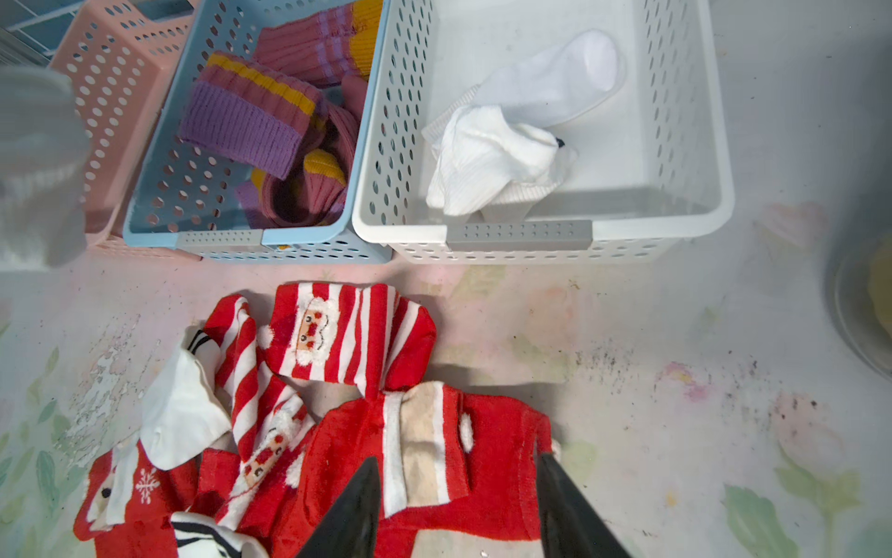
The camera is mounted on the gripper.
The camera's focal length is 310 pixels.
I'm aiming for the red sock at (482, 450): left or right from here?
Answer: My answer: right.
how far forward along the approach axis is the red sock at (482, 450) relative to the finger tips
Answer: Roughly 3.5 inches ahead of the tips.
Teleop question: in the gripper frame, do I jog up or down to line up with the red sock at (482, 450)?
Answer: It's down.
